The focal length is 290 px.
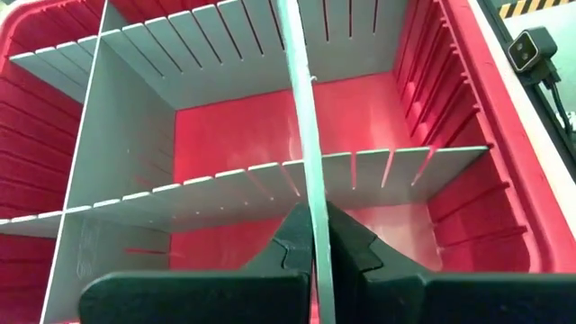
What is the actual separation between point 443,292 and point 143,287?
0.036 meters

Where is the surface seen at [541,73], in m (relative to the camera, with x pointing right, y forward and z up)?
(0.361, 0.414, 0.131)

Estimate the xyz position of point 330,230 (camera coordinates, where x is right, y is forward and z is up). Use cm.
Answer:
(1.1, 8.0, -1.8)

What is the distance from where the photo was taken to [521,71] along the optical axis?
0.433 metres

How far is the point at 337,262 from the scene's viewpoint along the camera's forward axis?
0.075 metres

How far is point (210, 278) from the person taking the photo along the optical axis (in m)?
0.034

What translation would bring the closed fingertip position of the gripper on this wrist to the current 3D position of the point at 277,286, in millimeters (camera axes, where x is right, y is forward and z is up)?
(-12, -75, 5)

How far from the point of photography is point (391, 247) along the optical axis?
68 mm

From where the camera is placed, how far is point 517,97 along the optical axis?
42.2 centimetres

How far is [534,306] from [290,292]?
3.0 centimetres

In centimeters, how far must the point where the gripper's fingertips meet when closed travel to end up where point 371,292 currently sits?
5.6

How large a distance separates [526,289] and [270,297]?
0.101 feet

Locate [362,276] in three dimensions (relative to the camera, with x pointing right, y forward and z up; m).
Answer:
(0.014, 0.058, -0.022)

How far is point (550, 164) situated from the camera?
0.386 metres

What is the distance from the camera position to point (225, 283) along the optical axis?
0.112 feet

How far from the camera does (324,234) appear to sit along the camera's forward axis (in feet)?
0.235

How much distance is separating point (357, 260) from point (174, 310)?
1.57 inches

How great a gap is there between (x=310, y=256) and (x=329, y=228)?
17 millimetres

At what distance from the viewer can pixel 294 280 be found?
3.5 centimetres
